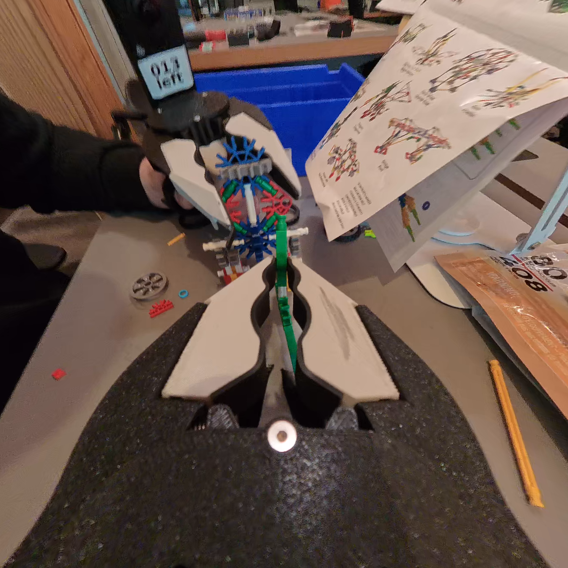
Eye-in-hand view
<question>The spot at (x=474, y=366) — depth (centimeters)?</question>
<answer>18.9 cm, roughly.</answer>
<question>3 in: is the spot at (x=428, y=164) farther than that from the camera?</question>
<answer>yes</answer>
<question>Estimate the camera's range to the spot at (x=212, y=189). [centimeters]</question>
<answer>Roughly 15.7 cm from the viewpoint.</answer>
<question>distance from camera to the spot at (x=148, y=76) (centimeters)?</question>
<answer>Looks like 19.2 cm.</answer>
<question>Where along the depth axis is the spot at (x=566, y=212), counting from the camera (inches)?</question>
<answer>Estimated at 12.0 in.</answer>
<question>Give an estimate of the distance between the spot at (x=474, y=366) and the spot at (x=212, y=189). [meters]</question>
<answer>I get 0.239 m.</answer>
